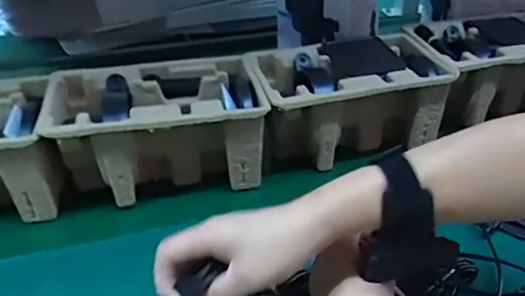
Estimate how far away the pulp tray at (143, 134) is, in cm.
62.0
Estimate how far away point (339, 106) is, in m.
0.62
